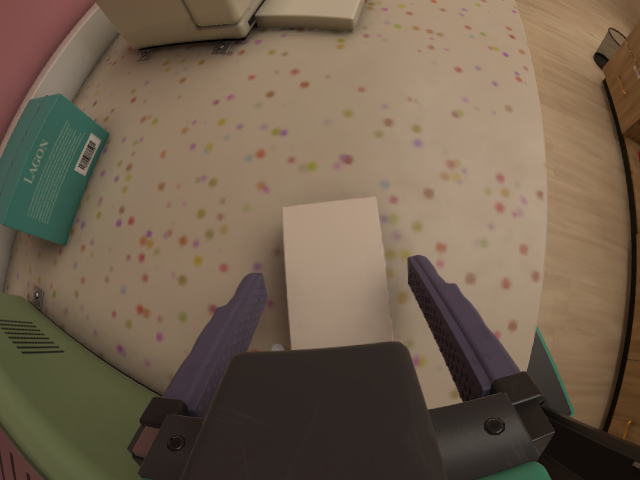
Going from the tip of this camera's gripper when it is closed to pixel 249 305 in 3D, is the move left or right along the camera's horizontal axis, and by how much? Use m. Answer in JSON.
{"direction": "left", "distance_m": 0.042}

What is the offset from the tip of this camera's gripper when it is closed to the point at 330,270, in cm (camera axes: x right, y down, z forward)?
(-0.3, -0.4, 0.9)

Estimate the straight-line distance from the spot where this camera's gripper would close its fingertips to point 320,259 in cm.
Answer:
1.7

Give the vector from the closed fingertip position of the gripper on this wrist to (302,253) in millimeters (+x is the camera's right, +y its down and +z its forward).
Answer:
(-19, -13, 13)

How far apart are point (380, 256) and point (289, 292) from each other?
58 mm

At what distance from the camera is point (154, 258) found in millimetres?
235

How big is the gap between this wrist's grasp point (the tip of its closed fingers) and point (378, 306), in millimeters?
30

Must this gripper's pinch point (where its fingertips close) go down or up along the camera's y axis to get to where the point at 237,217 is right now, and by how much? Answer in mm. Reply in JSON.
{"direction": "up", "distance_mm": 39}

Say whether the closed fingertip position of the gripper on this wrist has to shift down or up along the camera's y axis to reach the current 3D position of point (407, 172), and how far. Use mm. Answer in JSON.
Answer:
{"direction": "up", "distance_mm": 75}

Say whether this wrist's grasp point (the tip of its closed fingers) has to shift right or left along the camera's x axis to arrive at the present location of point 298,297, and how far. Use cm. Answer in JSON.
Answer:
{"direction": "left", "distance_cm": 2.1}

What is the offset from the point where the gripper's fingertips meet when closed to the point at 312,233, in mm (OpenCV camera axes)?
(-13, -25, 15)

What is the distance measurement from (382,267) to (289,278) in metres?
0.055

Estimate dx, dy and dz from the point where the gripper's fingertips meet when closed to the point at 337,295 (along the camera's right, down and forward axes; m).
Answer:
(0.001, 0.011, 0.005)

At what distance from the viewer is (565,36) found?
4.265 feet

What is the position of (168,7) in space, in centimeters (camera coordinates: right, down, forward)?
(-16.7, -25.6, 23.2)

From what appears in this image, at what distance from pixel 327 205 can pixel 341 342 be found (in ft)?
0.271

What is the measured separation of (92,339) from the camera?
224 mm

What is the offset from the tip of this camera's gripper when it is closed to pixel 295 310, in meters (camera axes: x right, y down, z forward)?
(-0.023, 0.020, 0.005)

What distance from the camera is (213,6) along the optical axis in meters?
0.231

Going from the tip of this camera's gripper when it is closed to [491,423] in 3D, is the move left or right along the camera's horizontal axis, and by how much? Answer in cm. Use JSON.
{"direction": "right", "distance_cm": 2.6}
